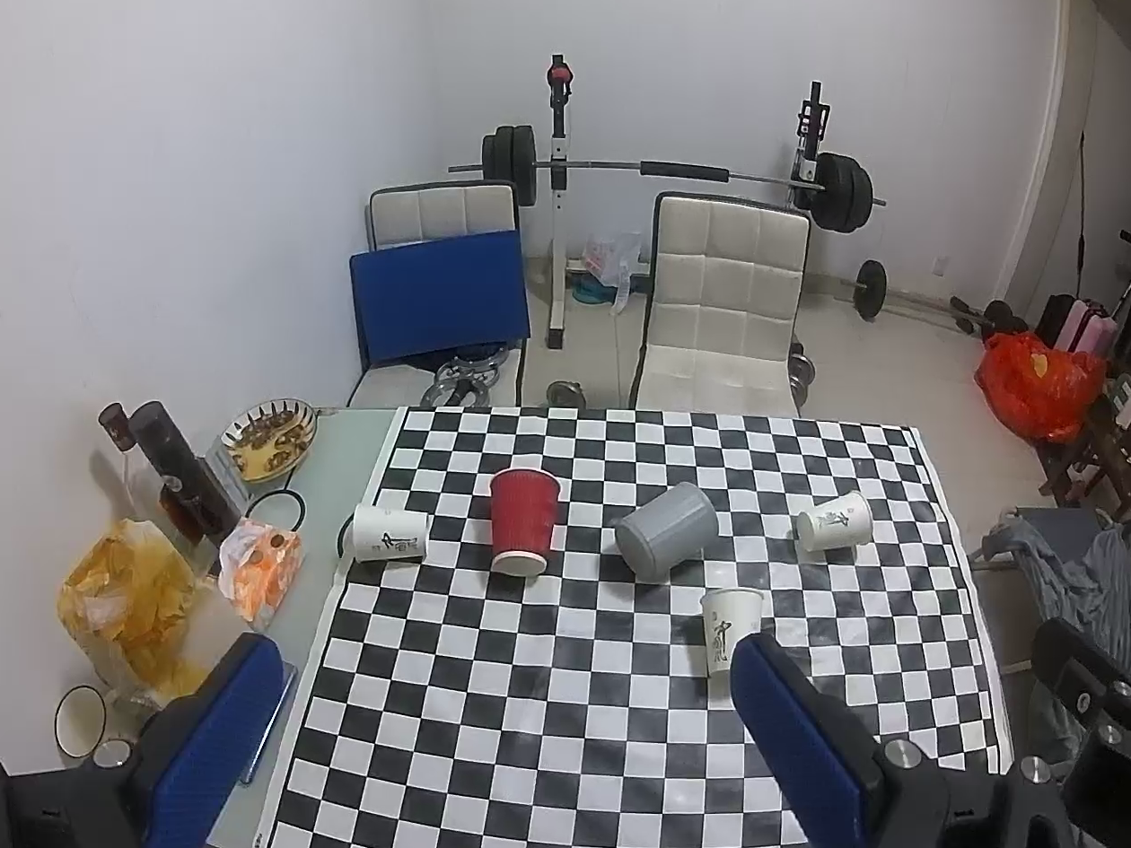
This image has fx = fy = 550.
Q: If a vertical line swept across the image from right to left, which would it hit last: the grey cup seen at (x=671, y=528) or the white paper cup seen at (x=841, y=520)?
A: the grey cup
Q: For a vector drawn from the white paper cup seen at (x=841, y=520) to the grey cup seen at (x=671, y=528) in image coordinates, does its horizontal component point left or right?
A: left
